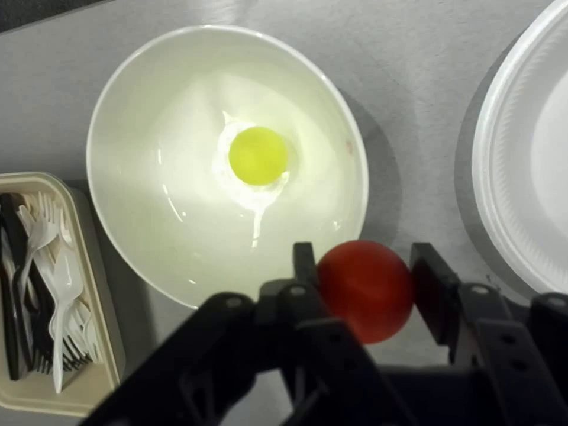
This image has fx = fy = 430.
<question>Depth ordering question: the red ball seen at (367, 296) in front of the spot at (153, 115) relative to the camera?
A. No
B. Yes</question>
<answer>B.</answer>
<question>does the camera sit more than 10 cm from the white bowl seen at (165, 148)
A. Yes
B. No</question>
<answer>A.</answer>
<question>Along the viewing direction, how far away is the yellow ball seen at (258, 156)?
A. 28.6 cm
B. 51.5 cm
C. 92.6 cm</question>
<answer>A.</answer>
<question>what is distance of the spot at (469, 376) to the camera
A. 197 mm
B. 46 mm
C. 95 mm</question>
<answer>C.</answer>
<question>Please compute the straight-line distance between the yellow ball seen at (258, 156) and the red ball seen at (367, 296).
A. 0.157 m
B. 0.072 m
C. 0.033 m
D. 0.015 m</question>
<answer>A.</answer>
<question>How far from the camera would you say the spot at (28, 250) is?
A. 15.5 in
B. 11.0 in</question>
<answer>A.</answer>
